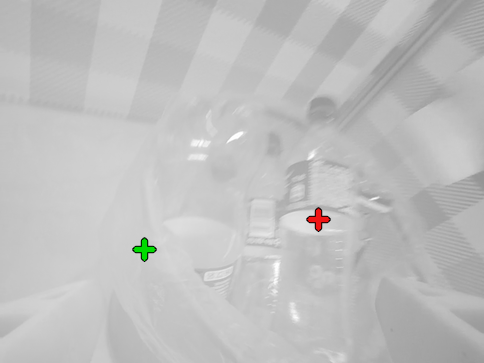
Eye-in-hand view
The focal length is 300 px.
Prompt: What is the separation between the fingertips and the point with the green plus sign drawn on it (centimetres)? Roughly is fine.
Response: 8cm

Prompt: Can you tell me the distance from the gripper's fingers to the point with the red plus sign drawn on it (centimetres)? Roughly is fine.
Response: 15cm

